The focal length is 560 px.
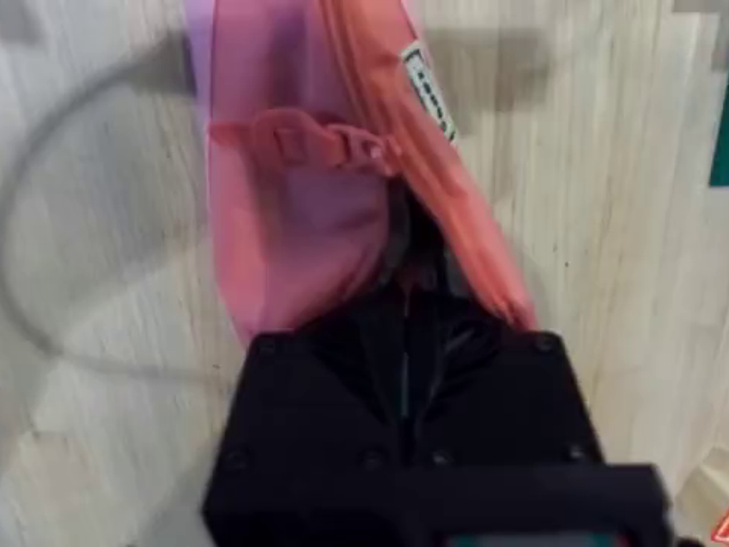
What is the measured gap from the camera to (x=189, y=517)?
29.2 centimetres

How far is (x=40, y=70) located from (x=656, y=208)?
26.8cm

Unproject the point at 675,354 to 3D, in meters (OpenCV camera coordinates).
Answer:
(0.170, 0.045, 0.294)

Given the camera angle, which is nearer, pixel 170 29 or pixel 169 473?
pixel 170 29

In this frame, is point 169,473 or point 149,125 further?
point 169,473

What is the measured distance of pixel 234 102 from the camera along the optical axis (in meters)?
0.193

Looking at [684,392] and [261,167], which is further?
[684,392]

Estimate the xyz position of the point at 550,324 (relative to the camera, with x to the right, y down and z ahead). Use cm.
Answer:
(9.4, 2.6, 27.7)

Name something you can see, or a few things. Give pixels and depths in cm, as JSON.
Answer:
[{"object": "pink bag", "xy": [307, 198], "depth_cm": 19.2}]

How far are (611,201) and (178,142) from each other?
193mm

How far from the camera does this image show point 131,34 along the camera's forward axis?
20.8cm

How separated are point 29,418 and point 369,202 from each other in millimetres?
190

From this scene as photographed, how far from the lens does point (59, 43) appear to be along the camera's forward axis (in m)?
0.207

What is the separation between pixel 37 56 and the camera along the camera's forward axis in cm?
20.8

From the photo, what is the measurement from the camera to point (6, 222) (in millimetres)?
228

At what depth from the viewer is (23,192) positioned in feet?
0.736

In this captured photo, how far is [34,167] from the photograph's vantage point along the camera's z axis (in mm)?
221

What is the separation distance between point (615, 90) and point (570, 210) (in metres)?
0.056
